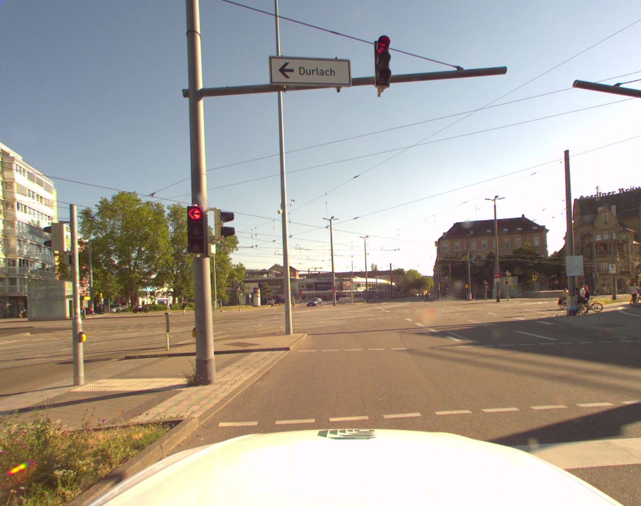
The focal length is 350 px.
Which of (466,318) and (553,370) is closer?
(553,370)

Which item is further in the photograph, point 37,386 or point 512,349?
point 512,349

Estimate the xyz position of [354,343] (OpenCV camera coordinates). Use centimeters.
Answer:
(115, 299, 1139)

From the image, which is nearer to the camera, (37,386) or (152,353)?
(37,386)

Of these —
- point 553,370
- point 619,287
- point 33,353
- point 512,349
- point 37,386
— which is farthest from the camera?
point 619,287

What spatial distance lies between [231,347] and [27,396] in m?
4.88

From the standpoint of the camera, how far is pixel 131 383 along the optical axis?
667cm

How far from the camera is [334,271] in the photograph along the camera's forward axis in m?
55.3

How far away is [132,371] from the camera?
8.02 m

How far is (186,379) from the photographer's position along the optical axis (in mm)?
6661

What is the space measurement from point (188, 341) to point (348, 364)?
839 centimetres

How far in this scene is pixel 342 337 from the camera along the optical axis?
13.3 meters

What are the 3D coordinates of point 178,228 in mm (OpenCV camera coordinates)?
(-26811, -4301, 69976)

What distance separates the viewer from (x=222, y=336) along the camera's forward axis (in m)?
14.8

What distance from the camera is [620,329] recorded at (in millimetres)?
13642

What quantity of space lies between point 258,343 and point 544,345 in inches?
351

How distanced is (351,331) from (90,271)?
5125 centimetres

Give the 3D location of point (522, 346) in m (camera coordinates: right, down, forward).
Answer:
(6.07, 2.77, 9.91)

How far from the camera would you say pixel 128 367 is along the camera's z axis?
8.48m

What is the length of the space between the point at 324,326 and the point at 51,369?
447 inches

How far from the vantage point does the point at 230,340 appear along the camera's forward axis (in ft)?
40.4

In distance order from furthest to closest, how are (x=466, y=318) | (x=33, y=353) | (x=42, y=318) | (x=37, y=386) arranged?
1. (x=42, y=318)
2. (x=466, y=318)
3. (x=33, y=353)
4. (x=37, y=386)

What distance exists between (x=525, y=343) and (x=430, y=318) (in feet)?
35.3
